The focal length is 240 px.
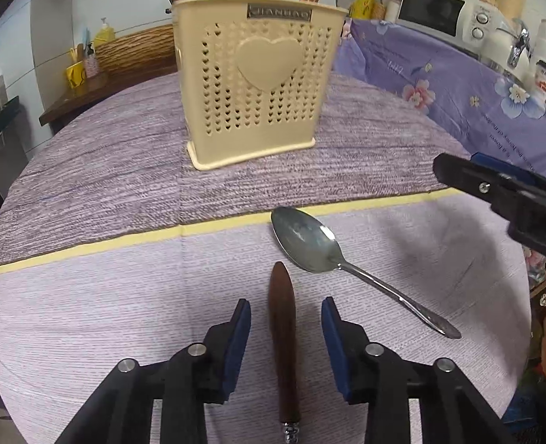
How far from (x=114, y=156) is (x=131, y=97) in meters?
0.239

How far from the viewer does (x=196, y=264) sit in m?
0.153

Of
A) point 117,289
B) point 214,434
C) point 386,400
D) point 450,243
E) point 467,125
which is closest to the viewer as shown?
point 386,400

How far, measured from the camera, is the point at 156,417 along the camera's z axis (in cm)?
8.6

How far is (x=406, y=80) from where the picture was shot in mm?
663

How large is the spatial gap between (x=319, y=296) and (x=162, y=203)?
0.143 metres

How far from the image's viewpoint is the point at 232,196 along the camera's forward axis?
197 millimetres

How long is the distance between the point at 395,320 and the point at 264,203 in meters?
0.131

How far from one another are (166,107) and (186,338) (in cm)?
34.0

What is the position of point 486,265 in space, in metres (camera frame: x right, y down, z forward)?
(0.204, 0.037, 0.162)

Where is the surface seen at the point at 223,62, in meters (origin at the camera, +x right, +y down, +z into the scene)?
(-0.038, -0.119, 0.149)

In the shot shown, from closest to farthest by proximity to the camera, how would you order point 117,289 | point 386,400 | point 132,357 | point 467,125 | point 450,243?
point 386,400 < point 132,357 < point 117,289 < point 450,243 < point 467,125

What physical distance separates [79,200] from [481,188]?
1.055 feet

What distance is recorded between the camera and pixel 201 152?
20.8cm

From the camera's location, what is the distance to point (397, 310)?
0.137 metres

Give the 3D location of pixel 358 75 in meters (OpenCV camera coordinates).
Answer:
(0.325, -0.585, 0.789)

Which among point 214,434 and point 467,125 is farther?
point 467,125

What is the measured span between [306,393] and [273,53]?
229 mm

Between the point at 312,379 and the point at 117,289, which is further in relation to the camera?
the point at 117,289

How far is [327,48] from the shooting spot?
0.169m

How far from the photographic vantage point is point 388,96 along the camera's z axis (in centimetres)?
43.6

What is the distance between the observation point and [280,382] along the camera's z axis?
0.104 metres

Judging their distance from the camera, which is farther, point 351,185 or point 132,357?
point 351,185
